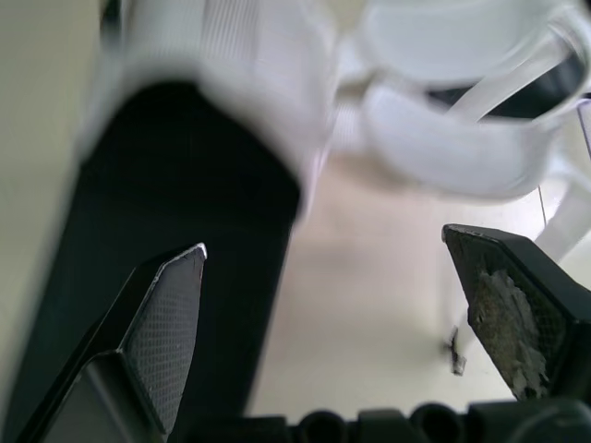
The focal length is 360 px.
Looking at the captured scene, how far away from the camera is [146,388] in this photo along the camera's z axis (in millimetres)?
66

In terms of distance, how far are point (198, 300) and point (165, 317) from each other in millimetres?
24

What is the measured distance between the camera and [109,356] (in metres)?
0.058

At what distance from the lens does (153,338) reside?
6.9cm

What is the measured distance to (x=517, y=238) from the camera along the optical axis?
0.253 feet

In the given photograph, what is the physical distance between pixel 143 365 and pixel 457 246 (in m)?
0.078

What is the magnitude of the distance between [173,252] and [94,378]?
35 millimetres

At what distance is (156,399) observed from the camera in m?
0.068

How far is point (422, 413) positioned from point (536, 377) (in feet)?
0.081

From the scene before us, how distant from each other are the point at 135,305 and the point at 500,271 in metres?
0.072

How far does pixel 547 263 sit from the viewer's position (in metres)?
0.069

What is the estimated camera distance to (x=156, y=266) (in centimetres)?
7.6

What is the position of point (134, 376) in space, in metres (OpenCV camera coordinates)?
(-0.028, 0.026, 0.062)

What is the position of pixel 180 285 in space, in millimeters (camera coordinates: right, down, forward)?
(-27, 14, 84)

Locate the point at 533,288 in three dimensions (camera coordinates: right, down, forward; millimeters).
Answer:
(43, 11, 65)

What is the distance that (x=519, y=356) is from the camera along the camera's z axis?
7.0 cm

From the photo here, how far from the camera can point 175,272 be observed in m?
0.081
